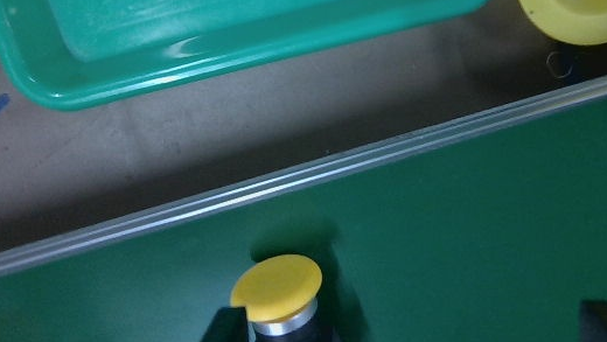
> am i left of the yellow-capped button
No
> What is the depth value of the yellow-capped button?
8.8 inches
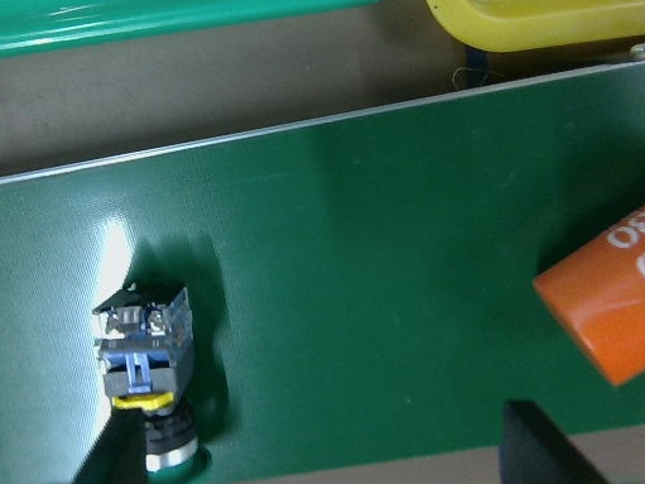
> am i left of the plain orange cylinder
Yes
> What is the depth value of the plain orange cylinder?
7.8 inches
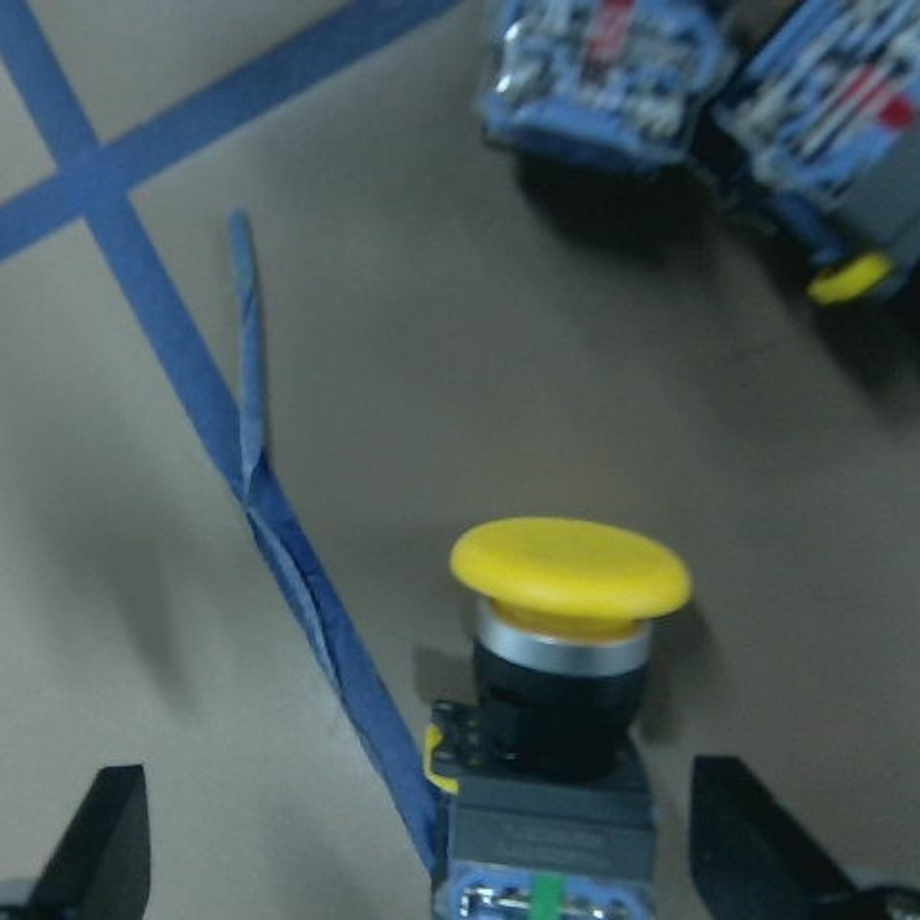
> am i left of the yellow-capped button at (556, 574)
Yes
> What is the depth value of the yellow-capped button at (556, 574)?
5.6 inches
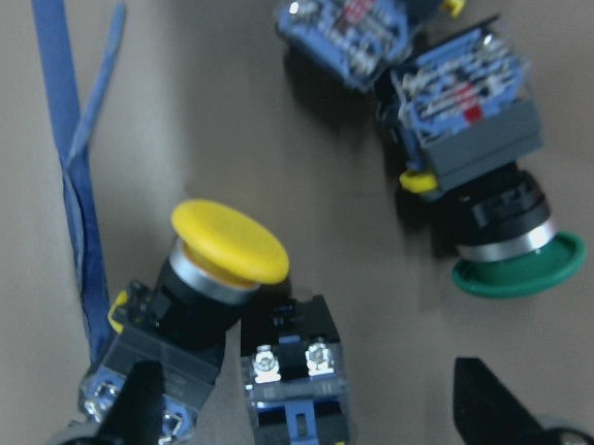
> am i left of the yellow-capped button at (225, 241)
No
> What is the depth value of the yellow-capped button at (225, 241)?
5.4 inches
